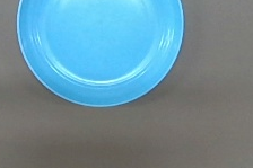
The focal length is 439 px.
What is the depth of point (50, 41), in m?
0.534
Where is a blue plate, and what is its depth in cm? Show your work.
Location: (98, 22)
Endpoints: (17, 23), (184, 23)
Span in the image = 184 − 17 = 167 px
True span ≈ 19.7 cm
Distance = focal length × true span ÷ span in the image = 439 × 19.7 ÷ 167 = 51.8 cm
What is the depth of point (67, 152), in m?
0.567
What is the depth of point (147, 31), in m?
0.533
